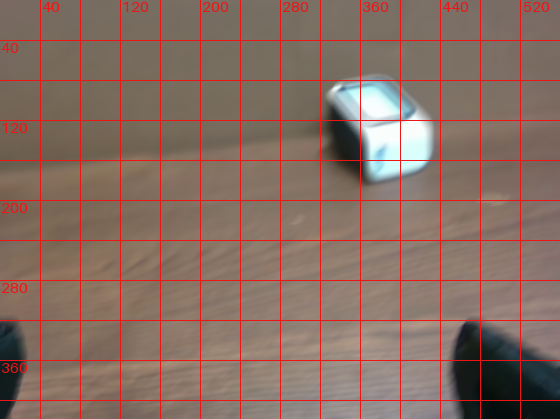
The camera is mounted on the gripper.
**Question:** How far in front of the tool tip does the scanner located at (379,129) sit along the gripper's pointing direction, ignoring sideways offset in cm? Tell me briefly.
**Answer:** Close to 39.0 centimetres.

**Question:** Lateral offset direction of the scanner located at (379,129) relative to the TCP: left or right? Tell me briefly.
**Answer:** Right, that's it.

